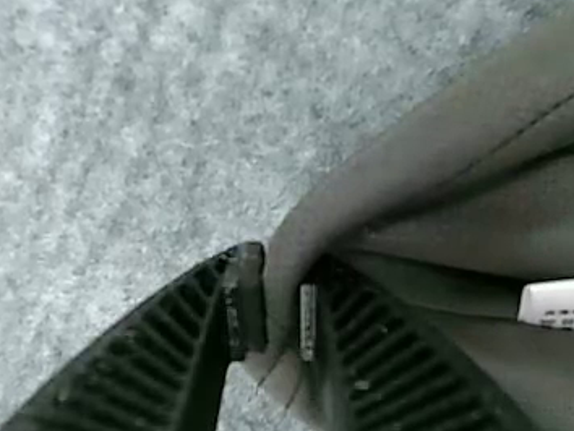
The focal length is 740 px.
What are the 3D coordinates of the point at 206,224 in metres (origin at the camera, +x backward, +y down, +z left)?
(-0.151, 0.002, 0.016)

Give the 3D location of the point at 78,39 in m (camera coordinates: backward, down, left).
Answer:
(-0.136, -0.033, 0.039)

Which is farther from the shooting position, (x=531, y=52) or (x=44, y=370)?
(x=44, y=370)

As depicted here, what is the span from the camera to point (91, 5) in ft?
0.44

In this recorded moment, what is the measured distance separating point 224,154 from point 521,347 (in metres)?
0.07

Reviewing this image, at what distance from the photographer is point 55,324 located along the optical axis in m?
0.16

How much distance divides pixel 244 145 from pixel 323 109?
1.7 cm

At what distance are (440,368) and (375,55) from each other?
0.210 feet

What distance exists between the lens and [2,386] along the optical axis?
0.17m

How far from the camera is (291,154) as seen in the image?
0.475ft

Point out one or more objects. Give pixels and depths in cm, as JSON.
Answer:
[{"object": "label", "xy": [566, 303], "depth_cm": 14.3}]

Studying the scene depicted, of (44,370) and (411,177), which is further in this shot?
(44,370)

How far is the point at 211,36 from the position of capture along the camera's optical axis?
5.32 inches

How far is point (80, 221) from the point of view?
15.0 centimetres

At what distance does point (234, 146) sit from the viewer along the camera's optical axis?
14.4 cm

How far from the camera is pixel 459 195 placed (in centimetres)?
13.3

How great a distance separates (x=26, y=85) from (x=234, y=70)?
0.129ft

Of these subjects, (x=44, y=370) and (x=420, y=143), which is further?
(x=44, y=370)
